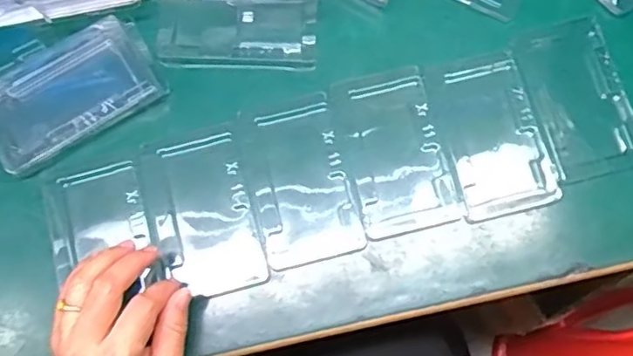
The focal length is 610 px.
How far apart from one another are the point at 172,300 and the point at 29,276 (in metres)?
0.131

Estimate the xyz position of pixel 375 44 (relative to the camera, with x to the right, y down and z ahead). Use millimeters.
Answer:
(48, -109, 499)

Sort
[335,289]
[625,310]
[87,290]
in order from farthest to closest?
[625,310], [335,289], [87,290]

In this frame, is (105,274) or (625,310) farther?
(625,310)

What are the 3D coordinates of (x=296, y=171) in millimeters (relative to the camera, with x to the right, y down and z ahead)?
(-15, -5, 470)

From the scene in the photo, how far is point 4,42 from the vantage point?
49.2 cm

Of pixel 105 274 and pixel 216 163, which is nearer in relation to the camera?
pixel 105 274

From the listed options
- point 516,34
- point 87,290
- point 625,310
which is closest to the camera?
point 87,290

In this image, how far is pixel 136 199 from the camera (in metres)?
0.463

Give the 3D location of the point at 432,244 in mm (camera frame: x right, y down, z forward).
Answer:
(88, 50, 459)

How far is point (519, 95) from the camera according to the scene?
47.7cm

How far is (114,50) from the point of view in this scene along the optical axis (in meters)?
0.484

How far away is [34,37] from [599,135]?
0.454 m

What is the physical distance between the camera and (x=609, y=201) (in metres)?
0.460

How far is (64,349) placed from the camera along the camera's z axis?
38.0 centimetres

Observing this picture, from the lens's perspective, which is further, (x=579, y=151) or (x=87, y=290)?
(x=579, y=151)

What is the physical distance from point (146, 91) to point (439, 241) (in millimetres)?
256

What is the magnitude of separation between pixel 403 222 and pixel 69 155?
0.263 m

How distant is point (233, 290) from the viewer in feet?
1.485

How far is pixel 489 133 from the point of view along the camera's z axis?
47.3 centimetres

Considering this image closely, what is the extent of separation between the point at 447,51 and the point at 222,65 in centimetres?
18.3

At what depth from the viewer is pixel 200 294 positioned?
45.3cm

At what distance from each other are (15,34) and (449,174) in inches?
14.41
